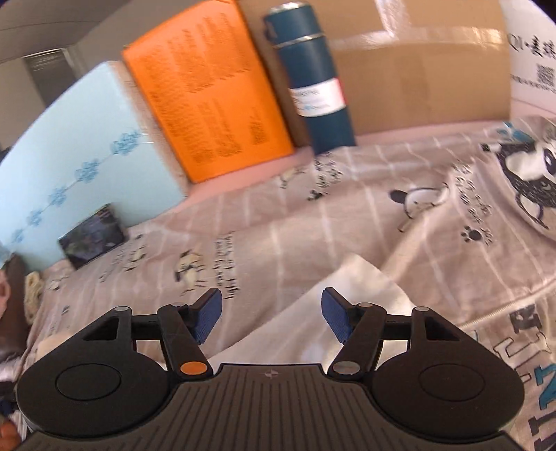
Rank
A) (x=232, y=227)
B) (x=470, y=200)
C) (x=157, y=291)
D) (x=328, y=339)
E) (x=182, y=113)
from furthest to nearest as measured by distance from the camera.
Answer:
1. (x=182, y=113)
2. (x=232, y=227)
3. (x=157, y=291)
4. (x=470, y=200)
5. (x=328, y=339)

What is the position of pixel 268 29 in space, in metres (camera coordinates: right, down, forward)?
(-0.001, -0.231, 0.230)

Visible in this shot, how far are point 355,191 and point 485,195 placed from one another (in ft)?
0.458

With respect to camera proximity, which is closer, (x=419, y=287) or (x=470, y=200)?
(x=419, y=287)

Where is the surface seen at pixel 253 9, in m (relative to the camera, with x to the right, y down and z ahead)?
(-0.021, -0.307, 0.259)

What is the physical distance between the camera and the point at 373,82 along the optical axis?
311 mm

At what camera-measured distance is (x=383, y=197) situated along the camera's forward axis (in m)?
0.222

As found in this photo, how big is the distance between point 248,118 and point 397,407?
1.295 feet

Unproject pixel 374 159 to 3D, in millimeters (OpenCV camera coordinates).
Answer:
(129, -88, 291)

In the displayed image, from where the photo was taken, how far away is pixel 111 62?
267mm

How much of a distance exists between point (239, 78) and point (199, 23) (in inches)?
4.28

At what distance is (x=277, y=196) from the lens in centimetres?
30.6

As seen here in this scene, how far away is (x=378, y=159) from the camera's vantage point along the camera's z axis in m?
0.290

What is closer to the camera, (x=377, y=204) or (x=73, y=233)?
(x=377, y=204)

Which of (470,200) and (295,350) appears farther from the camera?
(470,200)

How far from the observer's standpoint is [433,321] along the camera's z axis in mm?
73

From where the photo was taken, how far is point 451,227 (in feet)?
0.594

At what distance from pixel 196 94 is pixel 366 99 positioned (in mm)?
258

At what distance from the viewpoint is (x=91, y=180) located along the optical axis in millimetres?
351

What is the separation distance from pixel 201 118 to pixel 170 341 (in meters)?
0.383

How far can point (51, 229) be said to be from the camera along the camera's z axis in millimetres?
371

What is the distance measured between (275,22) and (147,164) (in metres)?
0.280

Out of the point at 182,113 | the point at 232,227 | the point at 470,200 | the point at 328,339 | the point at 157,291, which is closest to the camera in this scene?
the point at 328,339
